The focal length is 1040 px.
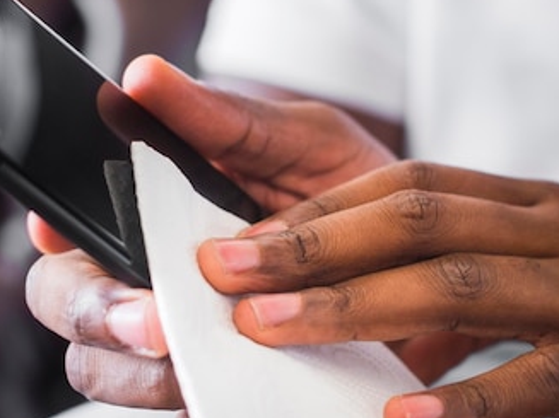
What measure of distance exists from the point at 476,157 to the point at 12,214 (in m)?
0.35

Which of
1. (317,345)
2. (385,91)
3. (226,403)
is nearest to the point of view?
(226,403)

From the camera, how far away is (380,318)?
333 millimetres

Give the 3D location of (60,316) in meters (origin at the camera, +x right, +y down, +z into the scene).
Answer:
(-0.08, 0.04, 0.37)

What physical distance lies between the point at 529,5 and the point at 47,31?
36 centimetres

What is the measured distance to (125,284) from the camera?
357 millimetres

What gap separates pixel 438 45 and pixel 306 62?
8 centimetres

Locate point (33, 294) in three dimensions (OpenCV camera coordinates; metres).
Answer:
(-0.09, 0.03, 0.40)

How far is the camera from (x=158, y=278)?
1.03ft

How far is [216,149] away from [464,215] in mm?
127

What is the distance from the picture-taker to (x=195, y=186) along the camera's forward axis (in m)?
0.40

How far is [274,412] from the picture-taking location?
30 cm

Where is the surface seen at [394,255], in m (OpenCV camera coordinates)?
(0.04, 0.02, 0.35)

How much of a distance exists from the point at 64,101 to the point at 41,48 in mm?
23

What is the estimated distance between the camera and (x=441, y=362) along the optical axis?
1.60ft

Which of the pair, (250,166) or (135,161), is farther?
(250,166)

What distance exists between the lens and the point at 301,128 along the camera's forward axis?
0.47m

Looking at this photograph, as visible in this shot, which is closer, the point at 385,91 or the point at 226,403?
the point at 226,403

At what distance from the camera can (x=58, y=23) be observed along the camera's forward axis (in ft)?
2.61

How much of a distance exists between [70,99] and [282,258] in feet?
0.32

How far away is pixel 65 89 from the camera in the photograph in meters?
0.37

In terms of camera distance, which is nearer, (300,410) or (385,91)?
(300,410)

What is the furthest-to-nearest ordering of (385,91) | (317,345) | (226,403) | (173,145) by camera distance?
(385,91) → (173,145) → (317,345) → (226,403)
